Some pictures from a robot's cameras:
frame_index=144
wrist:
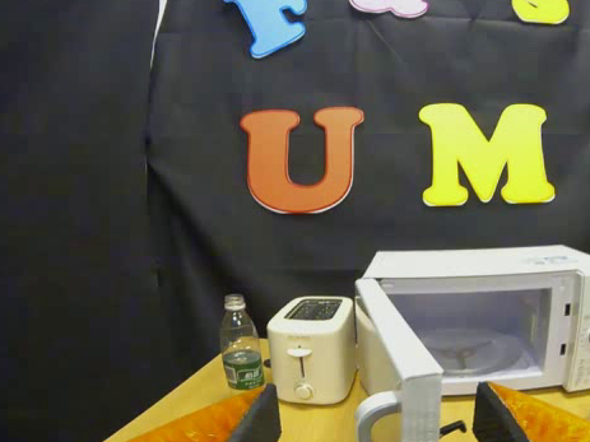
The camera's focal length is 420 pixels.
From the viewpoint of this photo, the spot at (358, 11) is ninety-six centimetres away.
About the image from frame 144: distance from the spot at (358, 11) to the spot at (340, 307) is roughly eighty-six centimetres
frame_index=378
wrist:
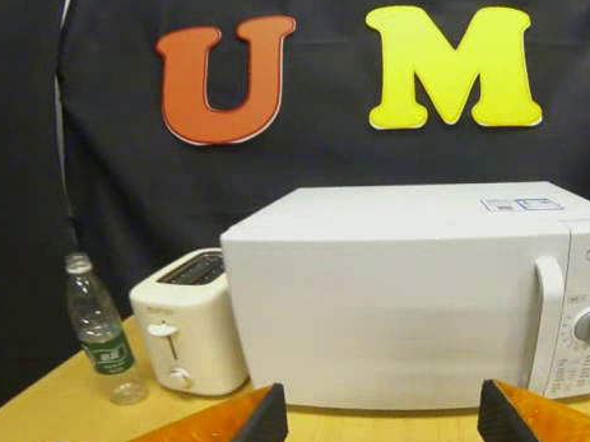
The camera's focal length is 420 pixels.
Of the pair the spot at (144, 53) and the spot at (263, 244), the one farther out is the spot at (144, 53).
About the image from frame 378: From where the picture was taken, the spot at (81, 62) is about seventy-five centimetres away.
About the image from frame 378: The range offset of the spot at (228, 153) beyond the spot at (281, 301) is forty-two centimetres.
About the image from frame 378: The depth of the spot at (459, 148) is seventy-one centimetres.
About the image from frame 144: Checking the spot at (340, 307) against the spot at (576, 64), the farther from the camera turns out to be the spot at (576, 64).
